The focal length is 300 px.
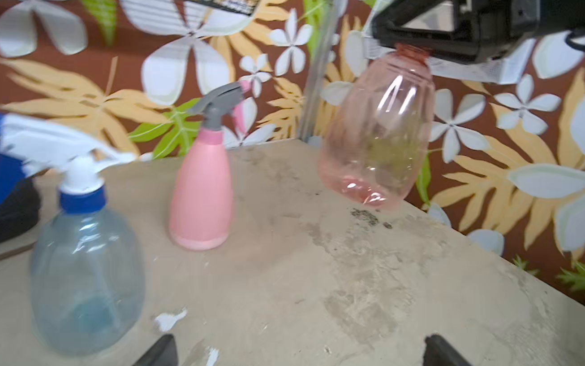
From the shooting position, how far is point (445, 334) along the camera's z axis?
1.242ft

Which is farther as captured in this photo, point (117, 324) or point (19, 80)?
point (19, 80)

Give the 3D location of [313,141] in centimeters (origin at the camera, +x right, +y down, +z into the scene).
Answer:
(6.6, -12.2, 93.1)

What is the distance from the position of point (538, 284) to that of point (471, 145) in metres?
0.270

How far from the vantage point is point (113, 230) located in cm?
25.6

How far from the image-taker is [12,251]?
1.114 ft

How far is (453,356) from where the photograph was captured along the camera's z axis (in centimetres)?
7.7

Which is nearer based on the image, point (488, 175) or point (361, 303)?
point (361, 303)

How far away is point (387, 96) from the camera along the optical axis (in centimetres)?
23.1

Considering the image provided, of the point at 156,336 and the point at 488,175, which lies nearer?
the point at 156,336

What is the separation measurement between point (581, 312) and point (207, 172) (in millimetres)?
619

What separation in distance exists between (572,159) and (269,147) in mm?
610

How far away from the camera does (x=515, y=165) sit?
57.9 cm

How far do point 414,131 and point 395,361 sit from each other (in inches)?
9.65

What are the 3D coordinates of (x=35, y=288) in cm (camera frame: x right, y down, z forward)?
(-20.1, 7.7, 24.2)

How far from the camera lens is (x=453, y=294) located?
0.447 meters

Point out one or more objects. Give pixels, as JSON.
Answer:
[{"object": "orange bottle", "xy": [378, 136]}]

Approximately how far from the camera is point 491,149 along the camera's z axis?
1.977 feet
